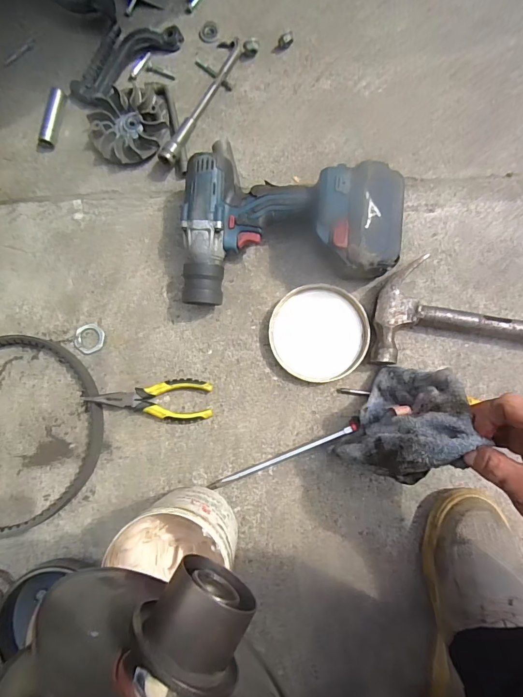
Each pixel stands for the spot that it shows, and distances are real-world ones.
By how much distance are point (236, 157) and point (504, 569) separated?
58.6 centimetres

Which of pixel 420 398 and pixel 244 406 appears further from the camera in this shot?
pixel 244 406

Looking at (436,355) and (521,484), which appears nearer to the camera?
(521,484)

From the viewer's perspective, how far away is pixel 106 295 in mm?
515

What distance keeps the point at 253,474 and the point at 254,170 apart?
40.2cm

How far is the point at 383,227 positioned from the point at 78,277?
0.396 metres

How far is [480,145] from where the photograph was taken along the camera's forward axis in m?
0.520

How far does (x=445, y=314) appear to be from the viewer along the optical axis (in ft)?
1.533

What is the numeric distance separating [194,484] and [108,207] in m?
0.388

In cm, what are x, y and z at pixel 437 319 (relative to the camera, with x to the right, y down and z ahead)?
(21.3, -3.5, 46.8)

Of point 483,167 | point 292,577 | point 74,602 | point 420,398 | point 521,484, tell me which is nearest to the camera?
point 74,602

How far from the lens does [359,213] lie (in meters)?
0.433

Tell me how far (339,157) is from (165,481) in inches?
18.95

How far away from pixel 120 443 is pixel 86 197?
0.337m

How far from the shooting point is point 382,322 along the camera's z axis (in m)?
0.470

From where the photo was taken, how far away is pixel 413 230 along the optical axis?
0.508 meters

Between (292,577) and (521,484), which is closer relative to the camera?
(521,484)

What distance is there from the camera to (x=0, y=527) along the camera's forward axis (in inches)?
18.88

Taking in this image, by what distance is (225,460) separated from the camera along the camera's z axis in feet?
1.590

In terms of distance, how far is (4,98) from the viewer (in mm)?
556

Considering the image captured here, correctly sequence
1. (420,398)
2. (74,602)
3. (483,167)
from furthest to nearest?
1. (483,167)
2. (420,398)
3. (74,602)

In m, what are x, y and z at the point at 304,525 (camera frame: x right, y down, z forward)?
(0.052, 0.215, 0.470)

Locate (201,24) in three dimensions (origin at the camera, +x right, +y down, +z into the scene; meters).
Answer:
(-0.086, -0.463, 0.554)
